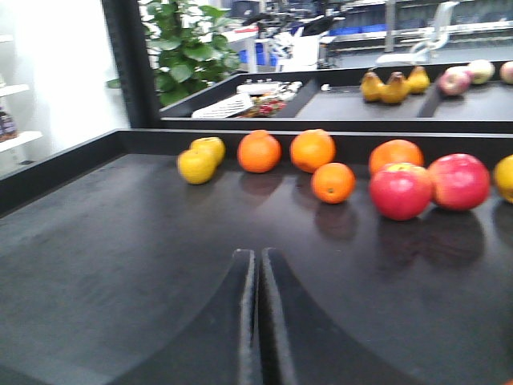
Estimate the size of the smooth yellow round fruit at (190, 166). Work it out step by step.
True size ~ 8.7 cm
Edge pixels: (177, 166), (216, 166)
Size in the image = 216 - 177 = 39 px
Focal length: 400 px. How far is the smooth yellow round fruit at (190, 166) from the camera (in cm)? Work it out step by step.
Depth = focal length * true size / size in the image = 400 * 8.7 / 39 = 89.2 cm
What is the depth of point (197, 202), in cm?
81.6
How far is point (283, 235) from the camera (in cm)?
66.2
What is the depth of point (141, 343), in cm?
47.4
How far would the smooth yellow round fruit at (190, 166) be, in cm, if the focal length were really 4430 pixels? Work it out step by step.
Depth = focal length * true size / size in the image = 4430 * 8.7 / 39 = 988.2 cm
